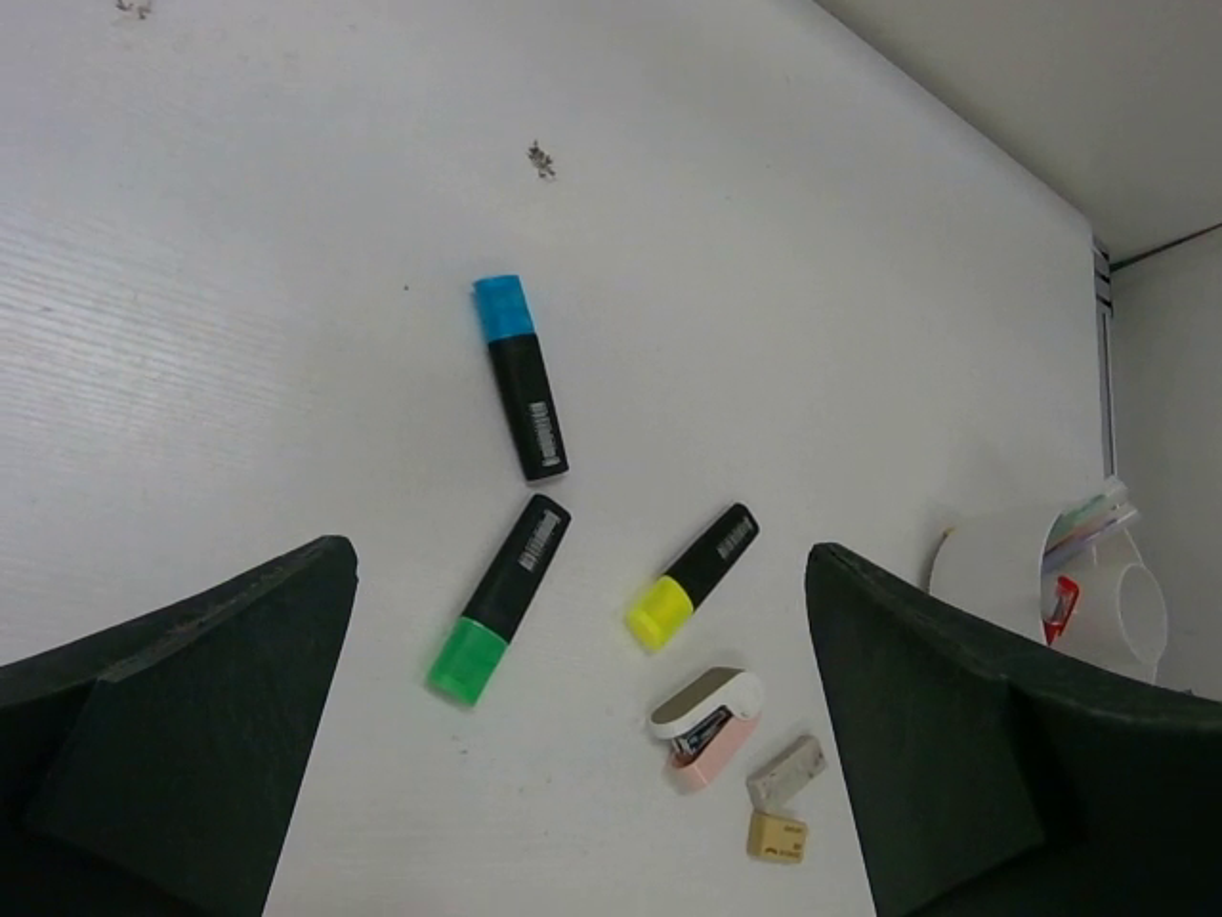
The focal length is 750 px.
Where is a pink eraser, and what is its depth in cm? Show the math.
Position in the image: (697, 772)
Edge pixels: (676, 777), (749, 735)
Span in the image = √((749 − 676)² + (777 − 735)²) = 84 px
Real span ≈ 4.6 cm
Depth = focal length × real span ÷ span in the image = 750 × 4.6 ÷ 84 = 41.1 cm
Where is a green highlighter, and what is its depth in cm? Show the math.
Position in the image: (482, 635)
Edge pixels: (447, 696), (557, 503)
Span in the image = √((557 − 447)² + (696 − 503)²) = 222 px
Real span ≈ 10.5 cm
Depth = focal length × real span ÷ span in the image = 750 × 10.5 ÷ 222 = 35.5 cm
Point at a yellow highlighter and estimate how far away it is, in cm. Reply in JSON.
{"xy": [673, 600], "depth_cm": 39.9}
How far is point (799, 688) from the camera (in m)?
0.46
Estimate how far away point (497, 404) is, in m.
0.38
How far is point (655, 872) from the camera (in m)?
0.38
